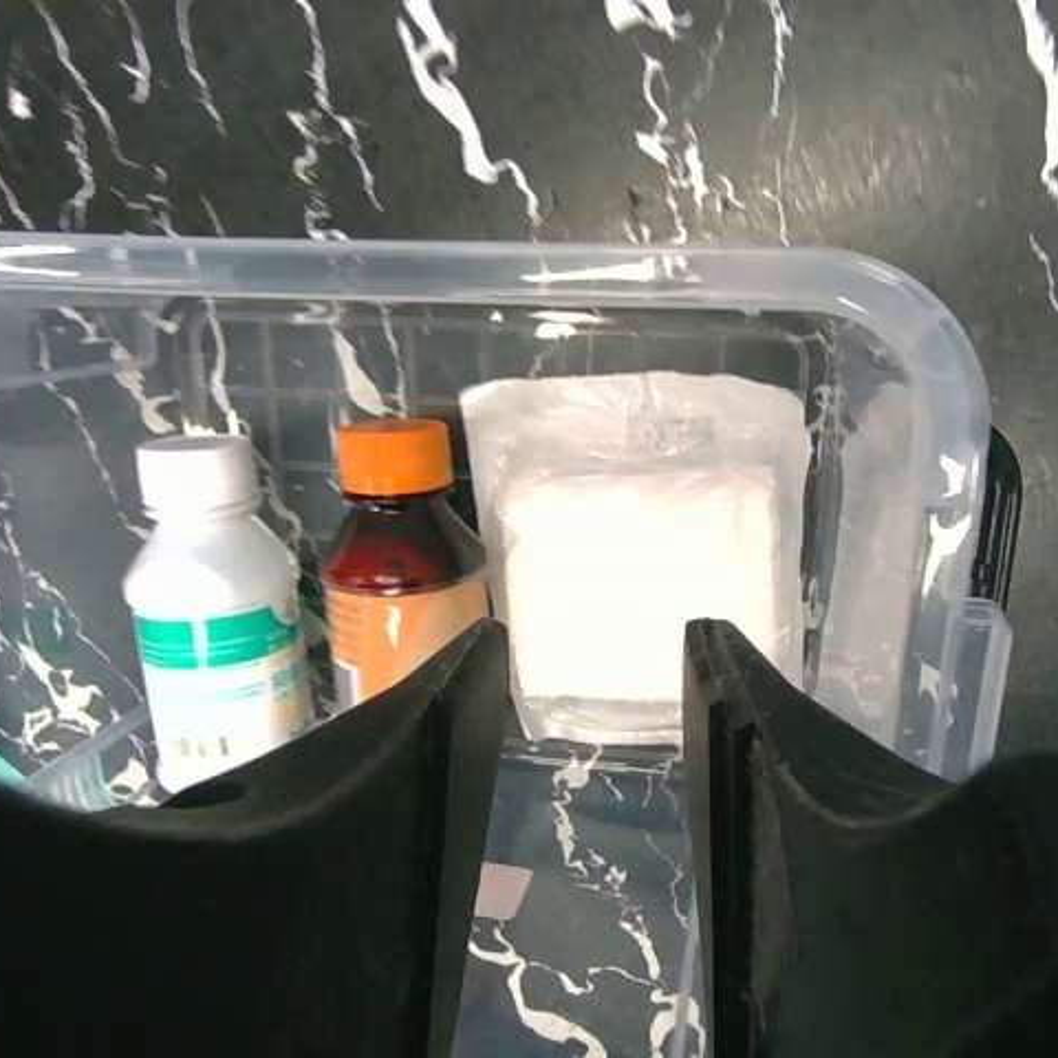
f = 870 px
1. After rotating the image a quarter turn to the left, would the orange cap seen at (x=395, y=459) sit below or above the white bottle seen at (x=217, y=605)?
above
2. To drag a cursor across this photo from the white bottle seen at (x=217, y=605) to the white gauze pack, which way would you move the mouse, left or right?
right
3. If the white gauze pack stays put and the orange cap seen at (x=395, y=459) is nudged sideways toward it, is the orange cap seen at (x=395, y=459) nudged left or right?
right
